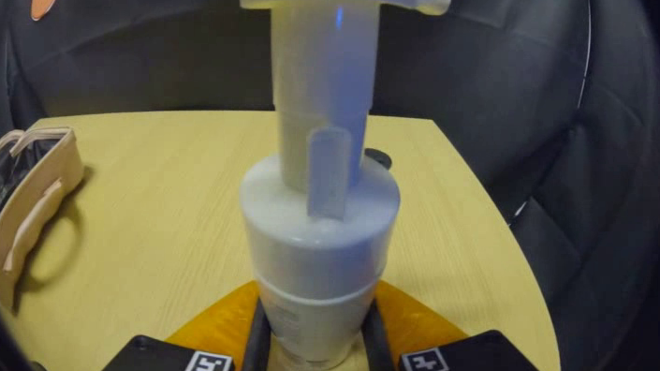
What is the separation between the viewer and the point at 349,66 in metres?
0.060

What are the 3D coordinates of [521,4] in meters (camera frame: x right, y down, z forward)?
(0.404, -0.410, 0.429)

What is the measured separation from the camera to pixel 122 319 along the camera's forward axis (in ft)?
0.569

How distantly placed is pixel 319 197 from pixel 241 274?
189 mm

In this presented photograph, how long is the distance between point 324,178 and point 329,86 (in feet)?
0.078

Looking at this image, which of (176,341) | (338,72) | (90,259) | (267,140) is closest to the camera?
(338,72)

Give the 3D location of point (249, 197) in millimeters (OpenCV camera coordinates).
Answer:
(-22, 4, 82)

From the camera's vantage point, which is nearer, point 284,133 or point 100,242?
point 284,133

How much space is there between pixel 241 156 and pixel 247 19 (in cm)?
29.9

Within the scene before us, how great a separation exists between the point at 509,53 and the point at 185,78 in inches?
26.25

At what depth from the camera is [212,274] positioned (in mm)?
228

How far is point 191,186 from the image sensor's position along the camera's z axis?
32.6cm

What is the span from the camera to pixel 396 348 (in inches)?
3.48

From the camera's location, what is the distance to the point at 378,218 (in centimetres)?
7.9

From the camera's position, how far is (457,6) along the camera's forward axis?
17.62 inches

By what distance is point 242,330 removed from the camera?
0.323ft

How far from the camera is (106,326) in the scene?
0.164 metres

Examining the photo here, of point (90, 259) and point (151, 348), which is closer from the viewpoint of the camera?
point (151, 348)

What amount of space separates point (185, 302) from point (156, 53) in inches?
21.43

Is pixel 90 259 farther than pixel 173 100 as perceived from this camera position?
No

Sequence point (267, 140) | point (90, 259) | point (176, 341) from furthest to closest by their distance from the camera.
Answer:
1. point (267, 140)
2. point (90, 259)
3. point (176, 341)

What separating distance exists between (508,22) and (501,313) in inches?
23.23

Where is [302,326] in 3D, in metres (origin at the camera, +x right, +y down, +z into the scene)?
(-0.009, 0.058, 0.100)
